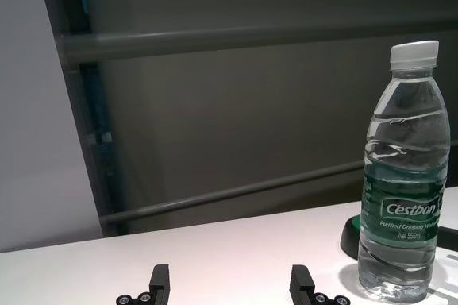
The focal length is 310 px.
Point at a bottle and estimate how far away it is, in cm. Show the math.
Location: (408, 136)
Edges: (390, 300), (419, 42)
Apparent size = sqrt((419 - 390)^2 + (300 - 42)^2) = 260 px
True size: about 22.6 cm
Distance = focal length * true size / apparent size = 310 * 22.6 / 260 = 26.9 cm
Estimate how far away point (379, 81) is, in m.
0.963
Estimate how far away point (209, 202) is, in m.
0.747
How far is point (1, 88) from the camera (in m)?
0.419
